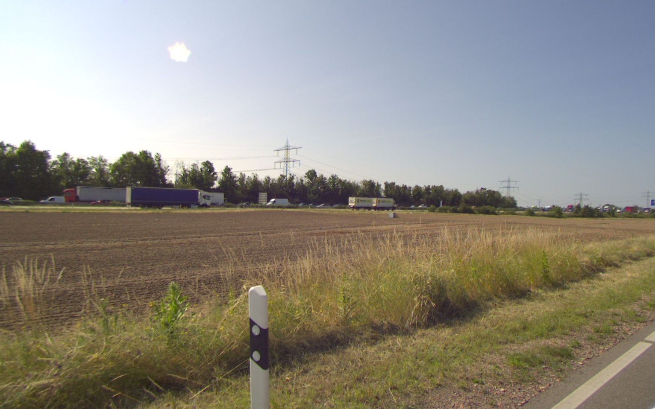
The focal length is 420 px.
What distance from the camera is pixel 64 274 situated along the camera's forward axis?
1255cm

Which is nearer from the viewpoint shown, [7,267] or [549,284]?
[549,284]

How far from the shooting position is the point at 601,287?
9466mm

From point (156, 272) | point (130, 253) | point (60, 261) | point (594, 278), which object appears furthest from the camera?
point (130, 253)

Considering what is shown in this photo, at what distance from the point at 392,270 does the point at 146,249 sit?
53.5 feet

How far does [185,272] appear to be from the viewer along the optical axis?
13382 mm

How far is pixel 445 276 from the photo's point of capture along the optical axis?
7.91 m

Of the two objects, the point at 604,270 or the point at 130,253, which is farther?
the point at 130,253

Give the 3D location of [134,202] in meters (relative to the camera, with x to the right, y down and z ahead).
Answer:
(-36.15, -0.41, 77.93)

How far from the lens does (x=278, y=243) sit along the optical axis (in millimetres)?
22668

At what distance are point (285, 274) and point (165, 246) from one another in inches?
431

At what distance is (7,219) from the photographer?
44379mm

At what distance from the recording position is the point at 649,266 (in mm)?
12647

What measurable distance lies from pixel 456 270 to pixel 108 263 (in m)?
12.6

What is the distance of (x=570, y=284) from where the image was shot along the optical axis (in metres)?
9.84

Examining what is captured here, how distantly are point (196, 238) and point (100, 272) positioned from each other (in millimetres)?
12219

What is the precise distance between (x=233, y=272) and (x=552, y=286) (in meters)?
8.96

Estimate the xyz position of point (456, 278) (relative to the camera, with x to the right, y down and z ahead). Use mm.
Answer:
(2454, 1364, 8156)

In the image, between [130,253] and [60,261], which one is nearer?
[60,261]

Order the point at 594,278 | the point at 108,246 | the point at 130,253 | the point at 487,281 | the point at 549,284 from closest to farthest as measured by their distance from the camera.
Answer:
1. the point at 487,281
2. the point at 549,284
3. the point at 594,278
4. the point at 130,253
5. the point at 108,246

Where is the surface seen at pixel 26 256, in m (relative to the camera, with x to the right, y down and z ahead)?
(-12.17, 2.04, 16.66)

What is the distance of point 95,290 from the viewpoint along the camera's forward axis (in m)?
10.3

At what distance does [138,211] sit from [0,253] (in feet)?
174
